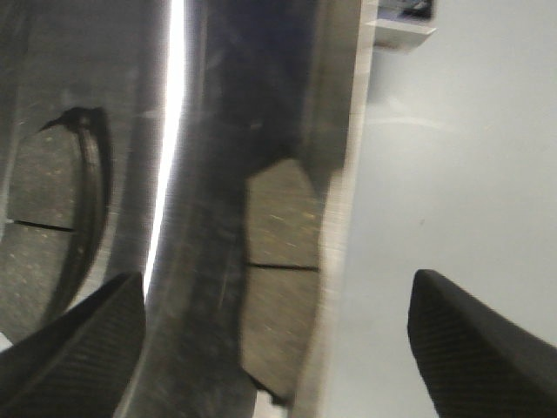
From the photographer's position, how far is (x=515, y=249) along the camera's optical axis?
95.3cm

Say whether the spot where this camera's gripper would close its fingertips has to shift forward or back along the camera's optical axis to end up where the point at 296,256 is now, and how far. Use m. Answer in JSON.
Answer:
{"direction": "forward", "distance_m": 0.070}

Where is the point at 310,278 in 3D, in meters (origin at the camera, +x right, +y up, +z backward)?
(0.014, -0.036, -0.190)

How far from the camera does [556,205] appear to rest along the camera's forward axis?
1.02 m

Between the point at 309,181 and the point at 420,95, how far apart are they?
87.0cm

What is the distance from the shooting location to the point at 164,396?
0.20m

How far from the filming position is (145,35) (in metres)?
0.21

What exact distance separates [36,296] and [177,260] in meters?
0.06

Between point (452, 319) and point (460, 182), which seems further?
point (460, 182)

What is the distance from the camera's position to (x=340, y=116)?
20.3cm

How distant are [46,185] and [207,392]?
0.12 m

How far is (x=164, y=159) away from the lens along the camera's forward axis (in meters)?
0.21

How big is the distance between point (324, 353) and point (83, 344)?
139mm

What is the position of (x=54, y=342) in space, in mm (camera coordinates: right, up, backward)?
(-41, -27, -80)

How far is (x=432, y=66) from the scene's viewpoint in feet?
3.22

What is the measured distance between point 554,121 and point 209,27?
42.09 inches

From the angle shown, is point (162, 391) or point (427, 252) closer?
point (162, 391)

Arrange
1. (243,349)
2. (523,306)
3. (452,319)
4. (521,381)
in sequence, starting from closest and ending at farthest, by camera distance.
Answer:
(521,381) < (452,319) < (243,349) < (523,306)

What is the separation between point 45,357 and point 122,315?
0.087 feet

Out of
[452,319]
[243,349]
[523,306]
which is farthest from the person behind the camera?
[523,306]

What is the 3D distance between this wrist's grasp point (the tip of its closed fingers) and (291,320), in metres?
0.07

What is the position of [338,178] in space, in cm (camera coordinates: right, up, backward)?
(2.8, 0.8, -19.8)

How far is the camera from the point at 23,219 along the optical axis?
196 millimetres

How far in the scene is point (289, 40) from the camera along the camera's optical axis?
20.7cm

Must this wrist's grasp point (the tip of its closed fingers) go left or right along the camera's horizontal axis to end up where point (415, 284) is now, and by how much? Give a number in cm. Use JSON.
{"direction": "right", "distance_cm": 3.8}

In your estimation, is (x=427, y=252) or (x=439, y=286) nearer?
(x=439, y=286)

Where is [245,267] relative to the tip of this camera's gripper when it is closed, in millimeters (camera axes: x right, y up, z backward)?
(-15, -2, -75)
